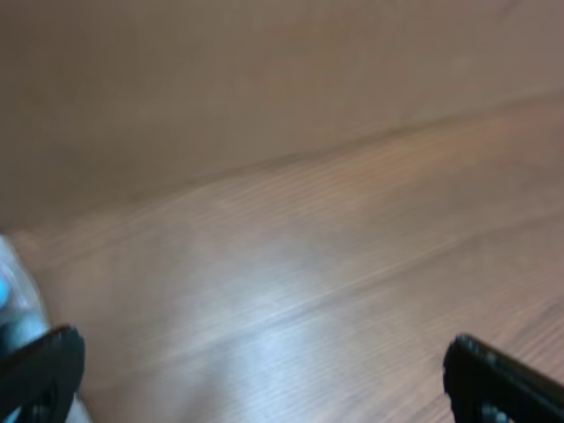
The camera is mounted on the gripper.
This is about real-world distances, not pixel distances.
> Estimate the distance that separates the point at <529, 25> and the point at <465, 114>. No need to be exact.
171 mm
> Is the point at <465, 114> located more distant from the camera compared to the point at <135, 149>?
Yes
> Distance of the point at <529, 25> from the lens? No need to be exact.
370 mm
> What's the additional depth of the point at <306, 167> compared with the point at <59, 377>? No need to be exact.
366 mm
